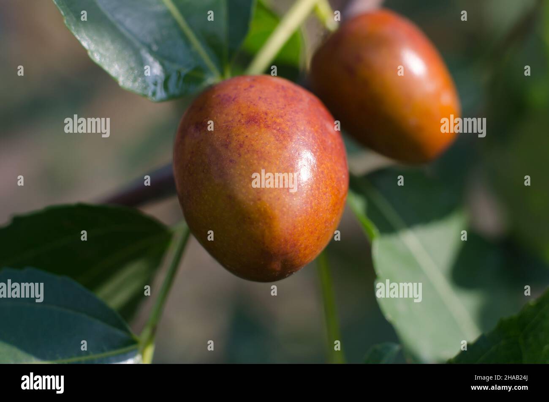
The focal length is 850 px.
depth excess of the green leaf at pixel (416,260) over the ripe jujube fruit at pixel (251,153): 4.0 centimetres
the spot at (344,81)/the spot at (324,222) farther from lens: The spot at (344,81)
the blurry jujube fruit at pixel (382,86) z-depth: 13.0 centimetres
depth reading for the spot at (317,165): 10.6 centimetres
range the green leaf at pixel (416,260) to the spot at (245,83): 5.0 centimetres
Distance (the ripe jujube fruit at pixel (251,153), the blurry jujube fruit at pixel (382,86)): 3.4 centimetres
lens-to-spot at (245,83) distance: 11.2 centimetres
